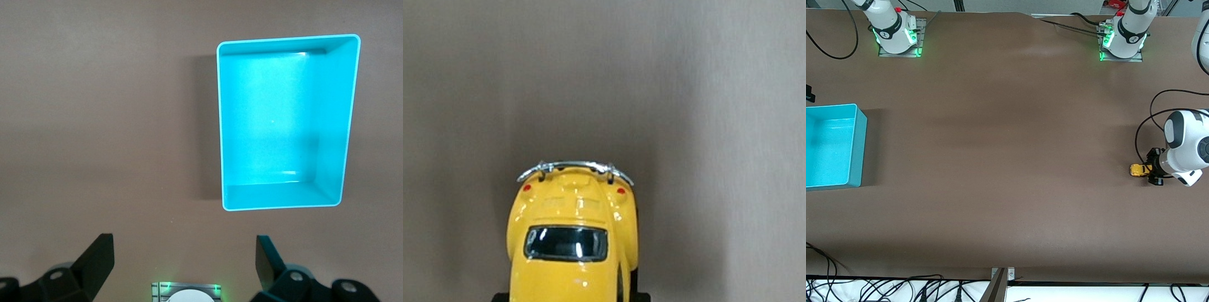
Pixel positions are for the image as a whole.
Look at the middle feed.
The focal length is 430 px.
1. Can you tell how much farther the camera is from pixel (805, 228) than from the car seen at (568, 272)?
~3.7 centimetres.
2. what is distance of pixel (751, 2) to the camera
~15.8 centimetres.
3. What depth would a depth sensor at the camera report for pixel (405, 217)?
~17.8 centimetres.
4. What's the range from the camera to pixel (686, 214)?
~16.9 centimetres.
5. Determine whether pixel (454, 264) is located at a distance greater than 8 centimetres from the camera. Write 1 for yes and 0 for no.
1
6. Now find how far the car seen at (568, 272) is from pixel (751, 2).
~11.6 centimetres.
